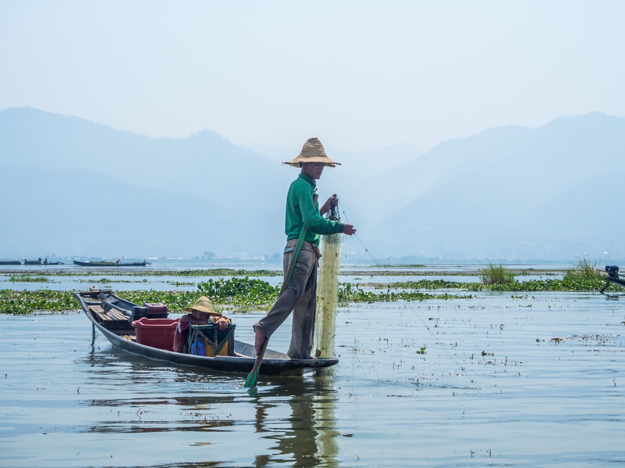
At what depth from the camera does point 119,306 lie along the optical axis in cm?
1856

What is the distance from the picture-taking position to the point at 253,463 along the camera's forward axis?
6531 millimetres

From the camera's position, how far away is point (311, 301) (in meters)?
10.4

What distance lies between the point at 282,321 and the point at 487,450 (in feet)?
12.4

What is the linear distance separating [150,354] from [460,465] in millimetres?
7535

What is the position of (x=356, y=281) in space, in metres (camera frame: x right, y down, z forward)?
(3.29, 3.53, 57.34)

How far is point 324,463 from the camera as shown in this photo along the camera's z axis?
21.4 feet

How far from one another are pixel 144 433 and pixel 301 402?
232cm

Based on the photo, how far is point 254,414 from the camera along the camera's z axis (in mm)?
8602

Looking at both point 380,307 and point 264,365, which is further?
point 380,307

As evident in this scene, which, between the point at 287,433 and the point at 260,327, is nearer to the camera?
the point at 287,433

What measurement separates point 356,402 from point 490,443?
242 centimetres

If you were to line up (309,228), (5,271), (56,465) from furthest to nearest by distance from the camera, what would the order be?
(5,271), (309,228), (56,465)

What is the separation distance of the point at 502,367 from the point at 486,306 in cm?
1441

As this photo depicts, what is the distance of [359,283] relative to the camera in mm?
50844

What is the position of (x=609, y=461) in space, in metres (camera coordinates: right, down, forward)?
(2.53, 1.94, 6.52)

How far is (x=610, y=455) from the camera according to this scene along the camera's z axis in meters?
6.70

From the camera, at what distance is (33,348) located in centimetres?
1516

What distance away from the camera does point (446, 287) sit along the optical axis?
4047cm

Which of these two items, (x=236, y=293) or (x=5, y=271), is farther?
(x=5, y=271)

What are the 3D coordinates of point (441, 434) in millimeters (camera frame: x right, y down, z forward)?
(1273, 1982, 7570)

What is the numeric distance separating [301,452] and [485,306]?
65.8 ft

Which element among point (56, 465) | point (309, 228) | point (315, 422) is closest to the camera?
point (56, 465)
